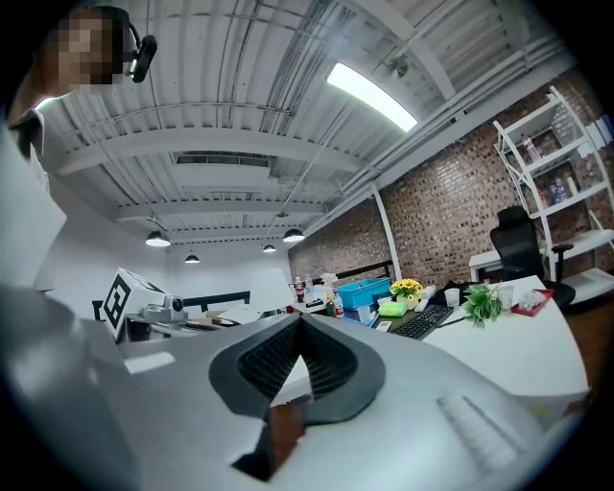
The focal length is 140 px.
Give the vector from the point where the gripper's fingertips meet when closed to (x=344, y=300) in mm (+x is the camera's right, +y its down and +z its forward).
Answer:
(316, 393, 920)

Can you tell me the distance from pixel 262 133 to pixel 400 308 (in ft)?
7.783

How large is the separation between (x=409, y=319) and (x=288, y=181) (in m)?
2.628

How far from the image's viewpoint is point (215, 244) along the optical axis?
191.53 inches

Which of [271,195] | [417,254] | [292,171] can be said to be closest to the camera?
[417,254]

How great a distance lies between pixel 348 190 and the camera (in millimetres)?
3027

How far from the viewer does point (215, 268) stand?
468.5cm

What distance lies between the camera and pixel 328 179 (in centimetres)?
315.4

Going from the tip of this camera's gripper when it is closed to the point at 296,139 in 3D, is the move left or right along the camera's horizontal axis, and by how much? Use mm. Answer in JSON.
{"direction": "left", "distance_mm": 97}

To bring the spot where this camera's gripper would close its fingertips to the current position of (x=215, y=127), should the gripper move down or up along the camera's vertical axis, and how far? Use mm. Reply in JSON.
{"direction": "up", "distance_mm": 1567}

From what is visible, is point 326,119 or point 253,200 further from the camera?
point 253,200

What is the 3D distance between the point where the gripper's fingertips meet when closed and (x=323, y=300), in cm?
94.5

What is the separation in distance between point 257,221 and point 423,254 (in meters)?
4.599

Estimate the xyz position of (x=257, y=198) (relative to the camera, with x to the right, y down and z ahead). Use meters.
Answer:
(-1.155, -1.067, 3.457)

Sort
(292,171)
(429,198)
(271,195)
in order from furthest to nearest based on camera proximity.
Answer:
(271,195) → (292,171) → (429,198)

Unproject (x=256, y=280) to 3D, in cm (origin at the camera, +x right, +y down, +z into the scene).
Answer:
(-21.3, 17.5, 62.4)

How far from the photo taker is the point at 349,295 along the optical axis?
970mm

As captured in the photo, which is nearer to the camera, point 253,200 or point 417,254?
point 417,254

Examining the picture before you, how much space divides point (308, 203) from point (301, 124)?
2.499m

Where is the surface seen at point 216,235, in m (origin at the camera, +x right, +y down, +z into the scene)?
(-3.009, -0.213, 4.554)

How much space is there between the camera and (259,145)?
1.617 m

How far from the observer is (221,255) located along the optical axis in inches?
191.19

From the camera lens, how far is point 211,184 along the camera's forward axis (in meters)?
2.051

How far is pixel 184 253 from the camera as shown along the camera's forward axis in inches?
173.83

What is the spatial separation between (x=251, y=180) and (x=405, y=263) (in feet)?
10.037

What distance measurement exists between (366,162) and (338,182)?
2.417 ft
